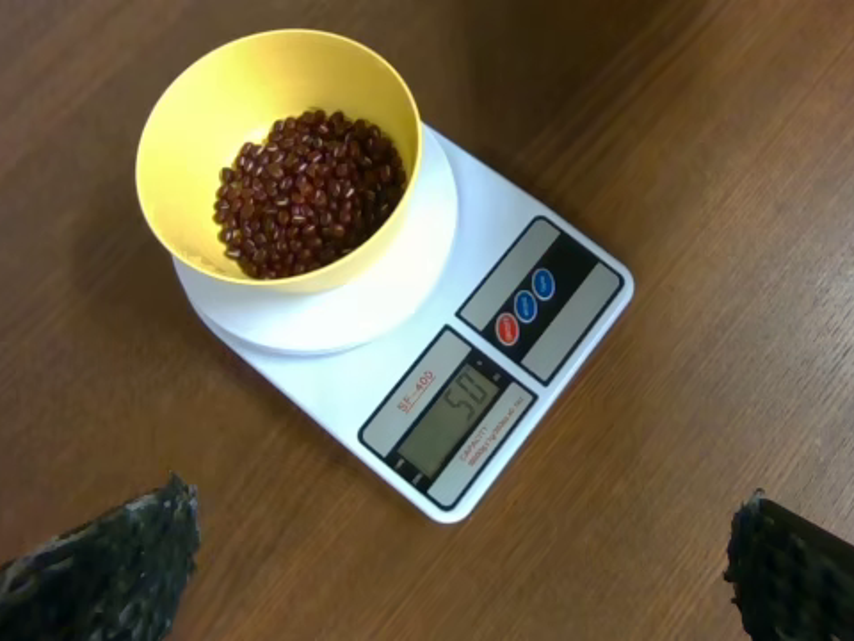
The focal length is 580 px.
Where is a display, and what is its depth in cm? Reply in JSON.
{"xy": [454, 415], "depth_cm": 27.1}
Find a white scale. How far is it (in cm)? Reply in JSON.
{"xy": [426, 357], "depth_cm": 27.4}
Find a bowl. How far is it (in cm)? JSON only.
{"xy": [276, 73], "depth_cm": 26.6}
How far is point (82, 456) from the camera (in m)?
0.292
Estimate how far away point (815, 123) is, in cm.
32.4
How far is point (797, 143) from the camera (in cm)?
32.2
